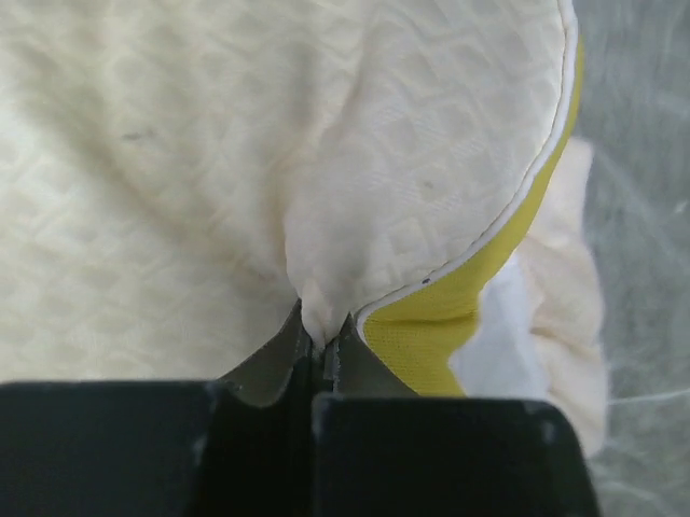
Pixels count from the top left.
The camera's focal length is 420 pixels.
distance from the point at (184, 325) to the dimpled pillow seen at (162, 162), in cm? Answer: 7.2
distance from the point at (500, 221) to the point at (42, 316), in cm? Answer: 18.6
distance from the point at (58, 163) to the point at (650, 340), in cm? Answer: 28.4
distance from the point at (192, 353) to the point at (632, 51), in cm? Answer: 24.9
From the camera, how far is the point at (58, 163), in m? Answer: 0.176
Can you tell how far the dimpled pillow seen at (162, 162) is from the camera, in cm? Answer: 18.3
